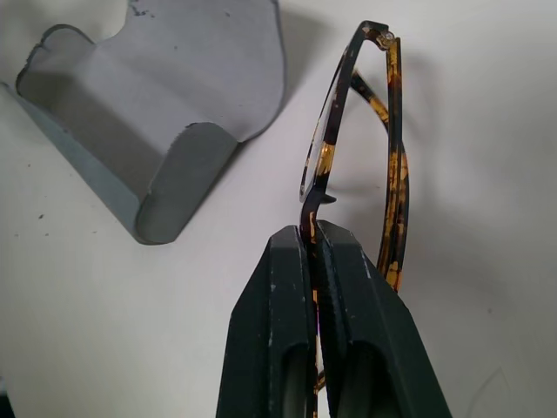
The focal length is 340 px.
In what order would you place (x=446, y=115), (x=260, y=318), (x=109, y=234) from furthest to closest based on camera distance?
(x=109, y=234) → (x=446, y=115) → (x=260, y=318)

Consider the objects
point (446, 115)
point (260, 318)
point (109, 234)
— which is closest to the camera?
point (260, 318)

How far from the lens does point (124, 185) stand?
5.47 inches

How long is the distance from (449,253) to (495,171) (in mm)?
32

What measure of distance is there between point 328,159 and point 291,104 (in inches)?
2.35

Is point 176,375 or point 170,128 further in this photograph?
point 170,128

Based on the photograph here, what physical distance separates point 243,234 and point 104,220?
77 millimetres

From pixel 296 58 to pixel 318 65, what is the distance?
13mm

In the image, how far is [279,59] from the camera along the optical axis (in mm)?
157

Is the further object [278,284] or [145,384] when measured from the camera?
[145,384]

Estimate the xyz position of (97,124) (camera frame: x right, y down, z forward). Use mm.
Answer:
(-99, -47, 192)

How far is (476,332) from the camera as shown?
0.328 ft

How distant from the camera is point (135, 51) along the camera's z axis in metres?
0.204

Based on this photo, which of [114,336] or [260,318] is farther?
[114,336]

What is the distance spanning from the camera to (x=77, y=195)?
0.595ft

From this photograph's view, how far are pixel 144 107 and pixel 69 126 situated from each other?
0.051 meters

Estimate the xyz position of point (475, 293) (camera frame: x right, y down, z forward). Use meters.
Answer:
(0.061, 0.026, 0.103)

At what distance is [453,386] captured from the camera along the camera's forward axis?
9.8 centimetres

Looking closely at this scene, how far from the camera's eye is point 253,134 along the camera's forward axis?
15.2cm

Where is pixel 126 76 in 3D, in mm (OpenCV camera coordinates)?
(-86, -77, 200)

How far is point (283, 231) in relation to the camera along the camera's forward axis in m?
0.088

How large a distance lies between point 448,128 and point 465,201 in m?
0.028

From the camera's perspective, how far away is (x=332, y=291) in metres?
0.069
